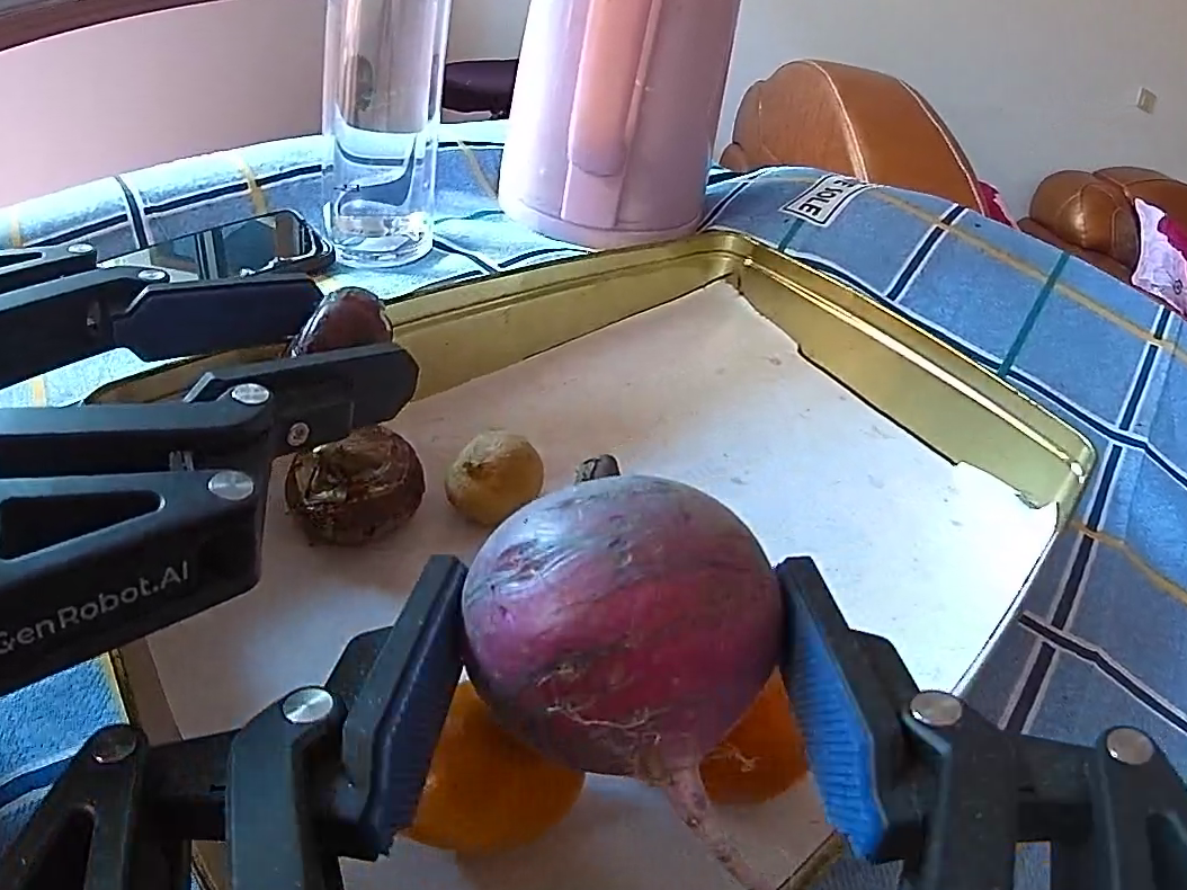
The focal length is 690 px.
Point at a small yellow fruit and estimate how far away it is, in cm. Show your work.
Location: (498, 473)
Endpoints: (451, 504), (534, 447)
Apparent span = √((534 - 451)² + (504 - 447)²) = 101 px
Real span ≈ 2.9 cm
Distance = focal length × real span / apparent span = 690 × 2.9 / 101 = 19.8 cm
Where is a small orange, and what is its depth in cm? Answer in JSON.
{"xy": [492, 793], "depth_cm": 10.9}
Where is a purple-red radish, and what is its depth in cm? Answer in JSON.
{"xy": [623, 611], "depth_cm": 9.0}
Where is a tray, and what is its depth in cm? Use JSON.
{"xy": [723, 366], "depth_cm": 29.3}
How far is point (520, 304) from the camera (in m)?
0.256
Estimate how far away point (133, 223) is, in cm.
31.9
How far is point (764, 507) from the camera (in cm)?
22.9
